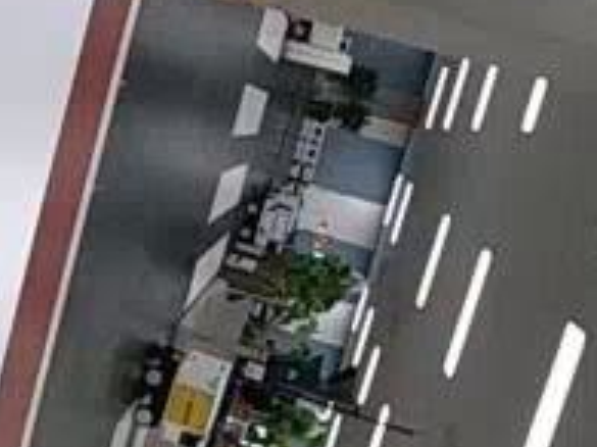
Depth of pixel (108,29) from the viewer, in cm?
Approximately 271.6 centimetres.
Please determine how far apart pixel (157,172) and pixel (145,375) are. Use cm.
I get 217.7 centimetres.
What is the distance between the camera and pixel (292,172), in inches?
Its depth is about 571.8 inches.
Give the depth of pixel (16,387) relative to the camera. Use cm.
About 294.8 centimetres.
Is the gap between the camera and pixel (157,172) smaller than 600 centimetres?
Yes.
